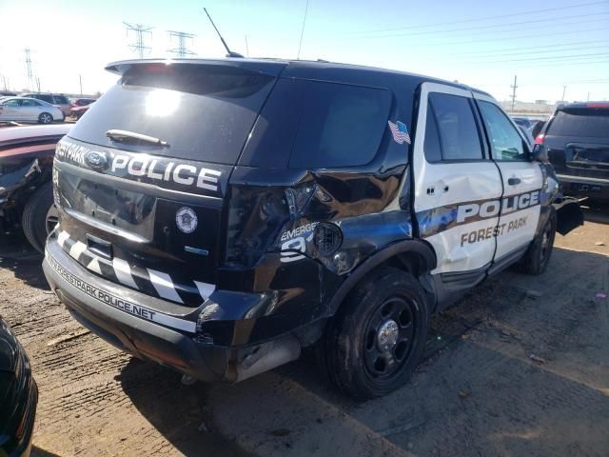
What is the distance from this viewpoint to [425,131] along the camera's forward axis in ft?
9.96

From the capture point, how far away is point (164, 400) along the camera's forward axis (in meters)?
2.85

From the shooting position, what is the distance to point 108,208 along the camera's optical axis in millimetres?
2463

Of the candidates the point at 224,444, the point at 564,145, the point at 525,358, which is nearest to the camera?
the point at 224,444

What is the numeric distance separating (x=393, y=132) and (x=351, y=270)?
862 mm

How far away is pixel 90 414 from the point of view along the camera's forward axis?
2705mm

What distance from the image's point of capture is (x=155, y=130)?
241 centimetres

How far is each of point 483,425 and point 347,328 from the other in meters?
0.99

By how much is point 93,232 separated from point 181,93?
864mm

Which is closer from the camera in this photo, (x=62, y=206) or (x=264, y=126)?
(x=264, y=126)

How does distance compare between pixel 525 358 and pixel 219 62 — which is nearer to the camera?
pixel 219 62

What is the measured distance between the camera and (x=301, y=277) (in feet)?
7.35

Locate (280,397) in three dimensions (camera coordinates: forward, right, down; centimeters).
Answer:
(294, -15, 103)

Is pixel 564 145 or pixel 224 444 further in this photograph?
pixel 564 145

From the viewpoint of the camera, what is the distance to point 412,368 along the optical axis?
3117 mm

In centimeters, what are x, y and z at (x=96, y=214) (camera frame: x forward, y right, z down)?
(254, -109, -7)

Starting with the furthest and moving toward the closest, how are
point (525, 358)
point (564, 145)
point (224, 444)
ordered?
point (564, 145) > point (525, 358) > point (224, 444)

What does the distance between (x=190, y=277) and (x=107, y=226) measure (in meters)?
0.62

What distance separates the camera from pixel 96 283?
2.49 m

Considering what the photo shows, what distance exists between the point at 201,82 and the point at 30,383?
1.59 metres

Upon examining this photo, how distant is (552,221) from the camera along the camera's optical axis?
5.33 metres

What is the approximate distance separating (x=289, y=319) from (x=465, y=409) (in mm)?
1374

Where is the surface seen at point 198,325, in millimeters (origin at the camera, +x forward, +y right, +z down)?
(2109, -463, 422)
